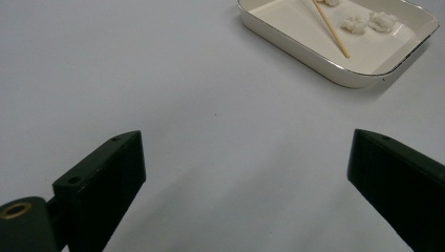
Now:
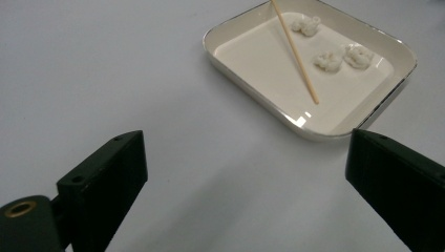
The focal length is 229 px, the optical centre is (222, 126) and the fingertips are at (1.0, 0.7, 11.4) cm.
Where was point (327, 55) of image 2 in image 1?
[354, 18]
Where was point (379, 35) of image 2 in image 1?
[399, 2]
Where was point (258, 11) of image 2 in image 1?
out of view
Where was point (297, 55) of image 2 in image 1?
[326, 18]
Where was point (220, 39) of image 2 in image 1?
[254, 3]
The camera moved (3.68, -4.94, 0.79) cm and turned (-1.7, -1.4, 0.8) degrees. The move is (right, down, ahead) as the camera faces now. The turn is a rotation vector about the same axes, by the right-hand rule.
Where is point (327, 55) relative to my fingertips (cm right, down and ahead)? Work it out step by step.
Match in image 1: (354, 18)
Lens distortion: small
With the camera's turn undone = (354, 18) rotated by (1.7, 1.4, -0.8) degrees = (362, 6)
Shift in y = 6 − 55 = -49 px
Pixels from centre = 6 − 126 = -120 px
Depth = (focal length × move down − pixels from centre × move ahead) ÷ shift = (229 × (-4.94) − (-120) × 0.79) ÷ (-49) = (-1131.26 − (-94.8)) ÷ (-49) = -1036.46 ÷ (-49) = 21.2 cm
Right of the camera = (x − centre x) × depth ÷ focal length = (327 − 222) × 21.2 ÷ 229 = 9.7 cm
Down from the camera = (y − centre y) × depth ÷ focal length = (55 − 126) × 21.2 ÷ 229 = -6.6 cm
From the fingertips = (right, down, depth) − fingertips = (9.7, -6.6, 21.2) − (1.0, 0.7, 11.4) = (8.7, -7.3, 9.8) cm
Between the fingers? no
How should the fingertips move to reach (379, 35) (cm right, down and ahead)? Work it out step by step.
Match in image 1: (399, 2)
Lens distortion: small
With the camera's turn undone = (399, 2) rotated by (1.7, 1.4, -0.8) degrees = (409, -12)
Shift in y = -12 − 35 = -47 px
Pixels from centre = -12 − 126 = -138 px
Depth = (focal length × move down − pixels from centre × move ahead) ÷ shift = (229 × (-4.94) − (-138) × 0.79) ÷ (-47) = (-1131.26 − (-109.02)) ÷ (-47) = -1022.24 ÷ (-47) = 21.7 cm
Right of the camera = (x − centre x) × depth ÷ focal length = (379 − 222) × 21.7 ÷ 229 = 14.9 cm
Down from the camera = (y − centre y) × depth ÷ focal length = (35 − 126) × 21.7 ÷ 229 = -8.6 cm
From the fingertips = (right, down, depth) − fingertips = (14.9, -8.6, 21.7) − (1.0, 0.7, 11.4) = (13.9, -9.3, 10.3) cm
Between the fingers? no
